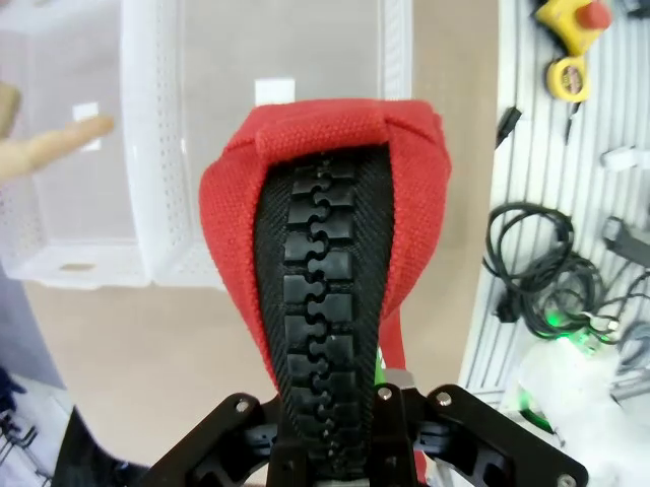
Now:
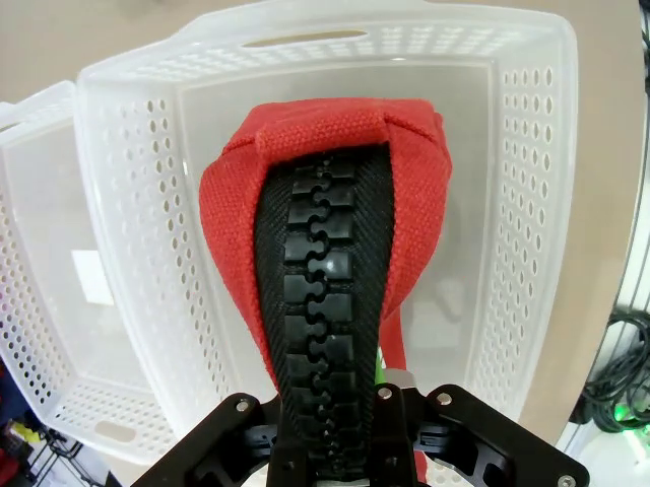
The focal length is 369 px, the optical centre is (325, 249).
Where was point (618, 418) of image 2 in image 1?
[551, 324]
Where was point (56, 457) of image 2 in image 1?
[10, 446]
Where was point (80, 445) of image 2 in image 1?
[35, 432]
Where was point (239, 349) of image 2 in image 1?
[194, 175]
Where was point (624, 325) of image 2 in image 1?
[539, 219]
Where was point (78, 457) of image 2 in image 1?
[32, 446]
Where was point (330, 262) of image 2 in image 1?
moved
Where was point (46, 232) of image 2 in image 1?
[52, 98]
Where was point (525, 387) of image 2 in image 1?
hidden
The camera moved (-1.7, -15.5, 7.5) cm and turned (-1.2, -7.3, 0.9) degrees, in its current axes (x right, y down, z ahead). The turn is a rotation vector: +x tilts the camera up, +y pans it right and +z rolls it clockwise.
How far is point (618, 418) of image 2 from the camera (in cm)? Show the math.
Same point in image 1: (551, 324)
Lens distortion: too large to triangulate
Depth by eye ≈ 38.7 cm
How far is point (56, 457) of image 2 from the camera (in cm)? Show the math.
Same point in image 1: (10, 446)
Lens distortion: too large to triangulate
Depth by eye ≈ 234.2 cm
